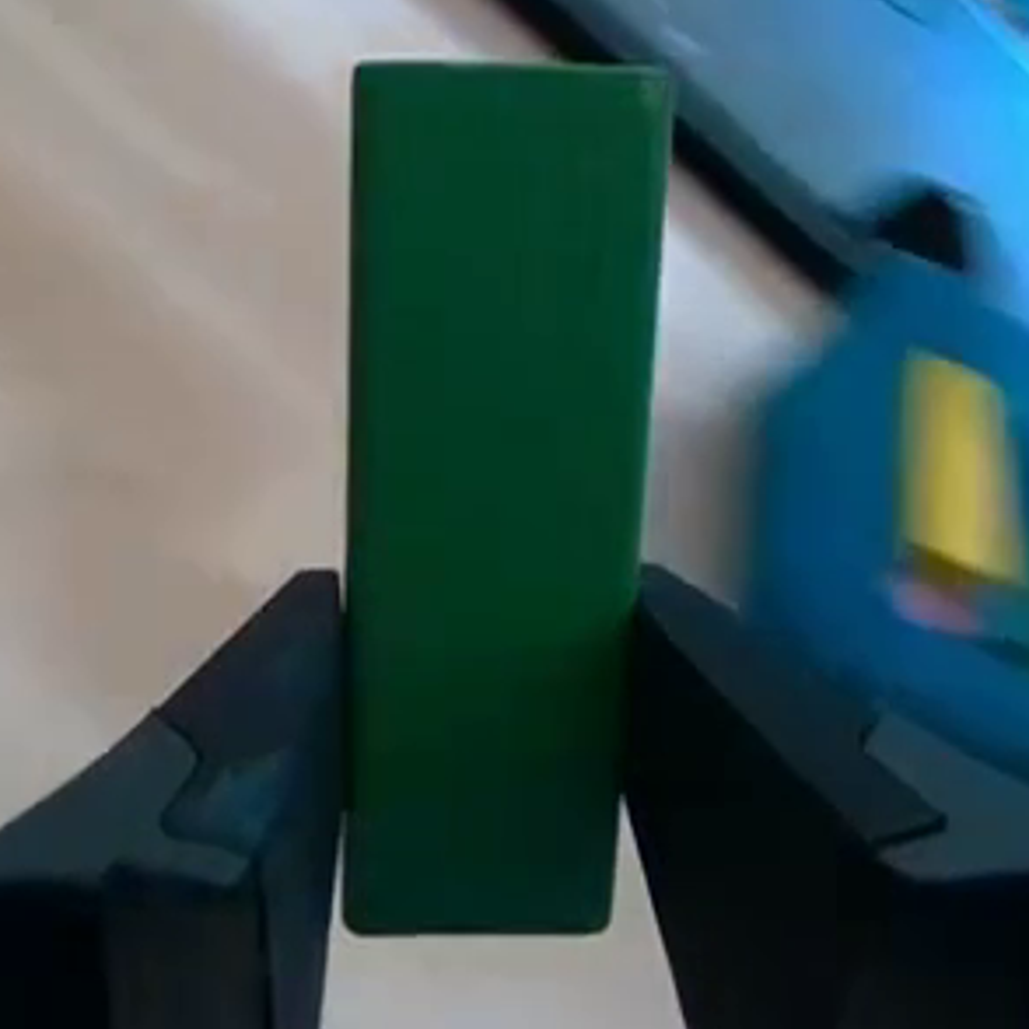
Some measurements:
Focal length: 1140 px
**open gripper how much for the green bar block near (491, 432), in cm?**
2.4 centimeters

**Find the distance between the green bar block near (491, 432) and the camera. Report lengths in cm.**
9.3 centimeters

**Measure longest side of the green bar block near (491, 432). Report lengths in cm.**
7.4 centimeters

